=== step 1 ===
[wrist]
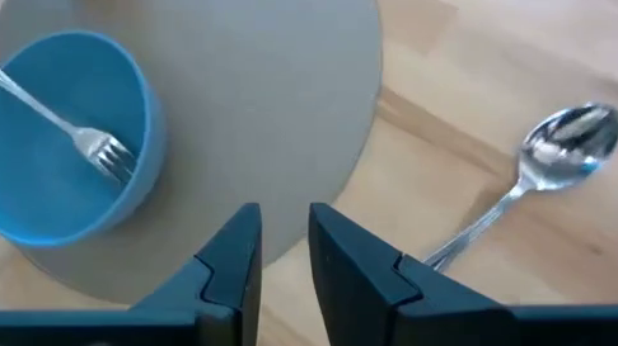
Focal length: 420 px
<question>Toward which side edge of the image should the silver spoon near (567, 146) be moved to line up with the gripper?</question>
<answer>left</answer>
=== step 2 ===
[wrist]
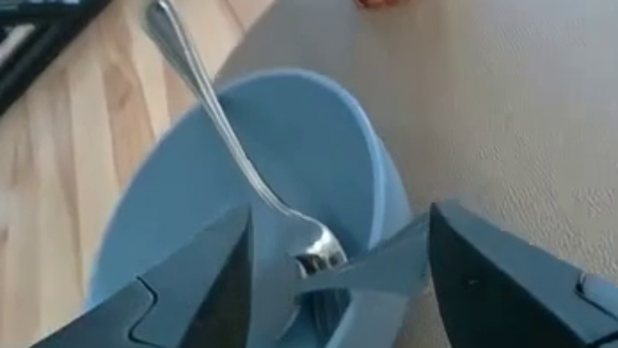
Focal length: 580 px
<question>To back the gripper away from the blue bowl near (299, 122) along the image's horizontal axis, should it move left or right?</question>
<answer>right</answer>
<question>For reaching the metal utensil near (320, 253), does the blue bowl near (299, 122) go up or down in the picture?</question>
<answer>down</answer>
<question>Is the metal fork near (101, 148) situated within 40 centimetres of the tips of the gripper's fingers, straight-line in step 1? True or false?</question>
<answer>true</answer>
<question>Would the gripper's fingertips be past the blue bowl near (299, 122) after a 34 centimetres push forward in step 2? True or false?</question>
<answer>true</answer>
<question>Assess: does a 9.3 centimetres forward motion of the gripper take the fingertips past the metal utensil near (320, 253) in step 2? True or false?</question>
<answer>false</answer>
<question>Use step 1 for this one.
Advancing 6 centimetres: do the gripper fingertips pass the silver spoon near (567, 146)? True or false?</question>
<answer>false</answer>
